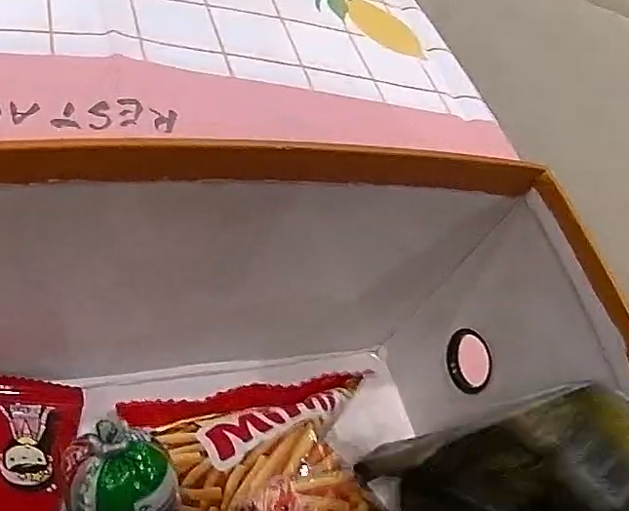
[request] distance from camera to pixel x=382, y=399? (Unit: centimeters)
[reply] 28.6 centimeters
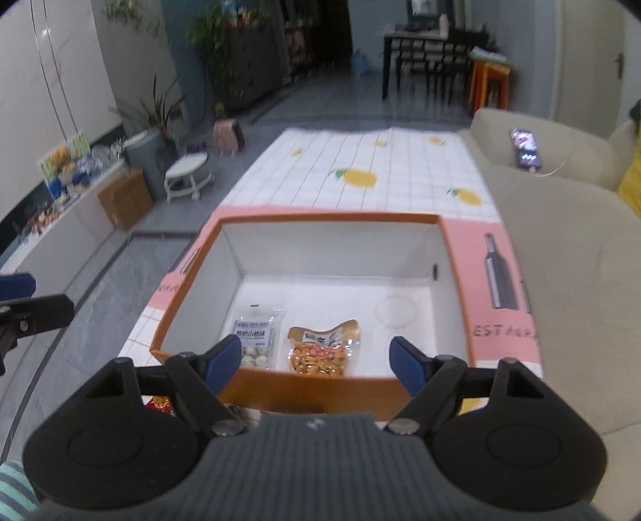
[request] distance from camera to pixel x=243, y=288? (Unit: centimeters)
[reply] 45.2 centimeters
